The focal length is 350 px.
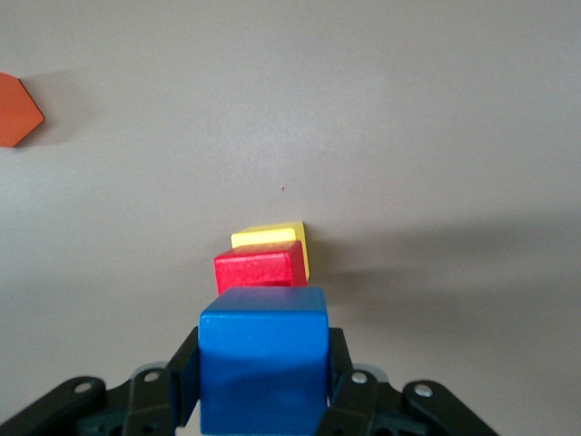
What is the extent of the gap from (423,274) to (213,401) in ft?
0.708

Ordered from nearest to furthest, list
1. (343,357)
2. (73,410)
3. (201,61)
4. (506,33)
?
(73,410) → (343,357) → (506,33) → (201,61)

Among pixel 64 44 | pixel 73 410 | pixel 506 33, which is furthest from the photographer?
pixel 64 44

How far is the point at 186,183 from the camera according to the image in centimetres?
32.2

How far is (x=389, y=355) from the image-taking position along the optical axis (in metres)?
0.308

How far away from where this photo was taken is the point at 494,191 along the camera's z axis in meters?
0.279

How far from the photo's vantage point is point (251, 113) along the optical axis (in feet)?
1.000

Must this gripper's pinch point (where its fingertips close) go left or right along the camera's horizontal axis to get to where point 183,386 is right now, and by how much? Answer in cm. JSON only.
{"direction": "left", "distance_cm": 2.7}

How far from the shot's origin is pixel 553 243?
0.904 ft

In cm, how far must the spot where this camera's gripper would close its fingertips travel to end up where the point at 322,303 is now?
4.0

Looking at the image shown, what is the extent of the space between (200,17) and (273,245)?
214 mm

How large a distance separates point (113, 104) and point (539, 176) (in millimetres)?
372

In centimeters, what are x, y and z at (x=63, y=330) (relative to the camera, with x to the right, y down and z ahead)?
(-24.0, 11.6, 36.4)

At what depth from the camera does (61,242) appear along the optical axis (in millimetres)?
353

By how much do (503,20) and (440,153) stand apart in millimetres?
107

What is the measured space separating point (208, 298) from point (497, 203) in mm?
263

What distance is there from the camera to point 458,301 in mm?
292

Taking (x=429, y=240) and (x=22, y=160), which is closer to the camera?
(x=429, y=240)

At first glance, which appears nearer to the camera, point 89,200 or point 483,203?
point 483,203

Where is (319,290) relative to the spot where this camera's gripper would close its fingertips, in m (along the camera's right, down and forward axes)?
(0.024, -0.025, 0.008)

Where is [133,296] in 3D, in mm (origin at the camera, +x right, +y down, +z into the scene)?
(-157, 76, 345)

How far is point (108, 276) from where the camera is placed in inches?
13.67

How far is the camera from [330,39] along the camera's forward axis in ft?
0.941

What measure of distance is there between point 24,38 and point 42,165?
0.396 ft

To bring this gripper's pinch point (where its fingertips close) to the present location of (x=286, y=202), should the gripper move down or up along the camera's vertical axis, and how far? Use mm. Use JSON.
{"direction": "up", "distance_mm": 75}

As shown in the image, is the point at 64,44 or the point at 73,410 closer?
the point at 73,410

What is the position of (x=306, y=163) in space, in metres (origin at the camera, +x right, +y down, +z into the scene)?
(0.012, -0.047, 0.302)
